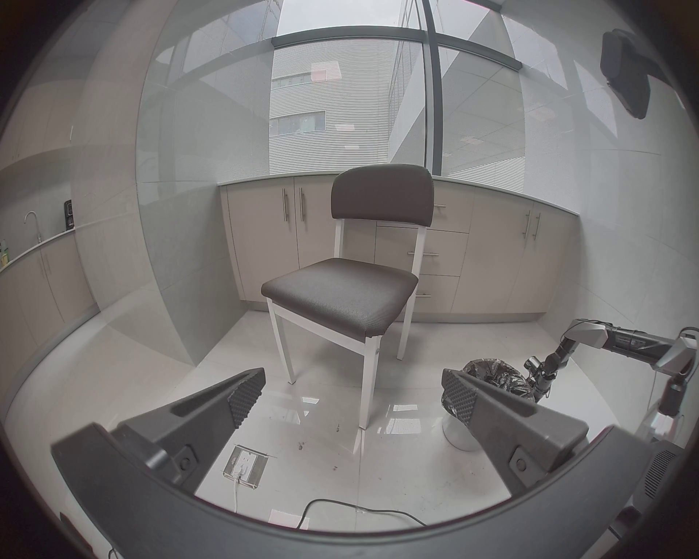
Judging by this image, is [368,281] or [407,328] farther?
[407,328]

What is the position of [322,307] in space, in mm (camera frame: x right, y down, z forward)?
(-58, 60, 403)

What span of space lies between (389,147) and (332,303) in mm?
1221

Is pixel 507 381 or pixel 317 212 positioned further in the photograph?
pixel 317 212

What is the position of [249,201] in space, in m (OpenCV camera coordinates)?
(-0.487, -0.380, 0.813)

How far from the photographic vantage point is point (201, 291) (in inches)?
29.33

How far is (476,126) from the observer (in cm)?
90.1

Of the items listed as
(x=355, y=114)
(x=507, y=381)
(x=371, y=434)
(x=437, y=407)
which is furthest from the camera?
(x=355, y=114)

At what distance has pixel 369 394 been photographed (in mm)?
444

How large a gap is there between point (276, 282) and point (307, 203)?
46.0 centimetres

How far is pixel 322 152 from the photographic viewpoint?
115.9cm

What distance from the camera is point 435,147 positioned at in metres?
0.990

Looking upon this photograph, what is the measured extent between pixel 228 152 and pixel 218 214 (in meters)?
0.352

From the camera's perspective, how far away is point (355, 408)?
598 millimetres

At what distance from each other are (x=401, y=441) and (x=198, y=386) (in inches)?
32.24

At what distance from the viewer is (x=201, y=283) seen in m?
0.743

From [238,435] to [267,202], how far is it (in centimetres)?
95.6

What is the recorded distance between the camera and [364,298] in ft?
1.440

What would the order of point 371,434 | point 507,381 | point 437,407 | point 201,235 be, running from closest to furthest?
point 507,381, point 371,434, point 437,407, point 201,235

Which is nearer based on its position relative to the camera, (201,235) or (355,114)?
(201,235)

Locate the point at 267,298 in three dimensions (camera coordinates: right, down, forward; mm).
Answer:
(-236, 57, 516)

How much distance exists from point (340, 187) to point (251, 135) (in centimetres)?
86.1

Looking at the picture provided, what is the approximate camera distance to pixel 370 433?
0.511 meters
